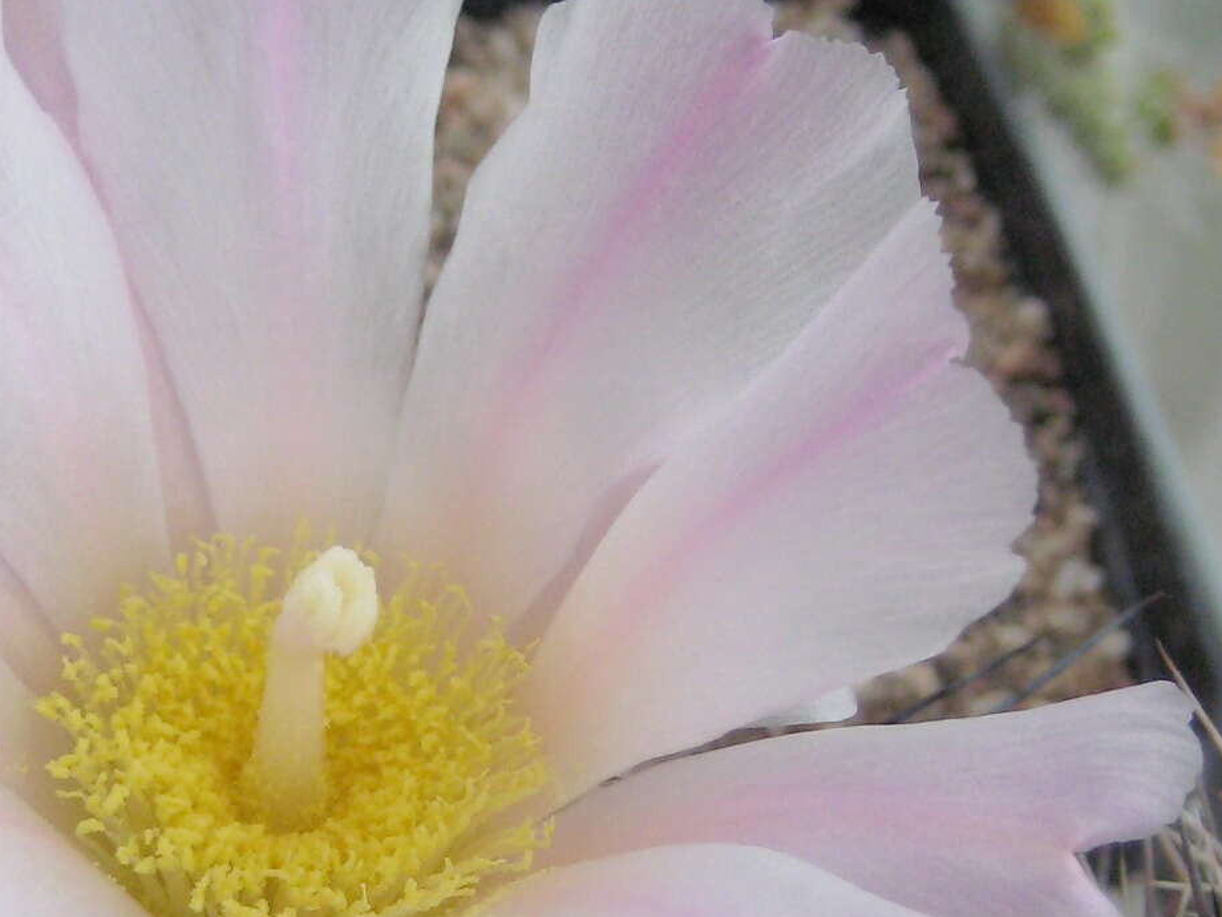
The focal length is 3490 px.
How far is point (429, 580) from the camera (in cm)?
14.2
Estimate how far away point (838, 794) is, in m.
0.12
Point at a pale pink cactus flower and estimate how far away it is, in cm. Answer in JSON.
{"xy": [319, 568], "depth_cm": 12.6}
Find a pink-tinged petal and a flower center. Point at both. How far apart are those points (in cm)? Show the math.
Pink-tinged petal: at (635, 254), depth ~ 12.8 cm
Flower center: at (294, 750), depth ~ 13.3 cm
Difference across the image ~ 2.2 cm
Depth difference = 13.3 - 12.8 = 0.5 cm
Total distance = sqrt(difference across the image**2 + depth difference**2) = sqrt(2.2**2 + 0.5**2) = 2.3 cm
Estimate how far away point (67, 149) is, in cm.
12.8
